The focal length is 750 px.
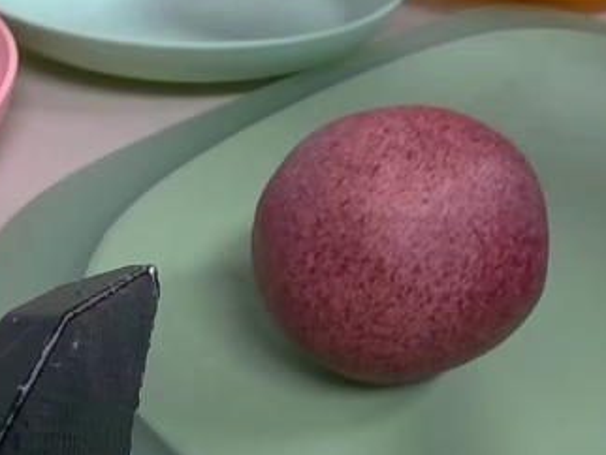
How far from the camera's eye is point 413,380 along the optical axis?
0.158 m

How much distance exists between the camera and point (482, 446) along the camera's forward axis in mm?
158

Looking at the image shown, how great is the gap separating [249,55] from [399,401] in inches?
5.77

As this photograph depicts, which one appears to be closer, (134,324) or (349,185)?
(134,324)

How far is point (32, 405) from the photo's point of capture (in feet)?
0.219

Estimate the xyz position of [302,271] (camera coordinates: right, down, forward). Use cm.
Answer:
(0.0, 0.9, 14.7)

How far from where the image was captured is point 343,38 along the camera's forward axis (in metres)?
0.283

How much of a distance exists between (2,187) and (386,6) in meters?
0.163

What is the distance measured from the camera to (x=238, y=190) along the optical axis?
8.92 inches

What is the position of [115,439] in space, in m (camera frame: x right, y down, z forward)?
(-0.021, 0.024, 0.086)

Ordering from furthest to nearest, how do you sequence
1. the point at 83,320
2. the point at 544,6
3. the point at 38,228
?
the point at 544,6, the point at 38,228, the point at 83,320

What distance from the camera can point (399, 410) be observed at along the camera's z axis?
6.47 inches

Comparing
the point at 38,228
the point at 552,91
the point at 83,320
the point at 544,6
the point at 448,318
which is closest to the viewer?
the point at 83,320

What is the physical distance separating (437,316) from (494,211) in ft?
0.080

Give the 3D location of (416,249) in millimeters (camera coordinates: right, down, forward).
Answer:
(22, 4, 141)

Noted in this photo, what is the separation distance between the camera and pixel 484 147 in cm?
15.5

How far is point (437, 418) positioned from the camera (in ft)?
0.536

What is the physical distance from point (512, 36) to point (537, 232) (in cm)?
20.6

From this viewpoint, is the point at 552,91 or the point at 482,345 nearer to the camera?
the point at 482,345

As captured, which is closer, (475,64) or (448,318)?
(448,318)

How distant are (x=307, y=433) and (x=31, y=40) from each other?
184mm

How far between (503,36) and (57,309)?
0.970 feet

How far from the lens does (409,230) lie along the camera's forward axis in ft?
0.466
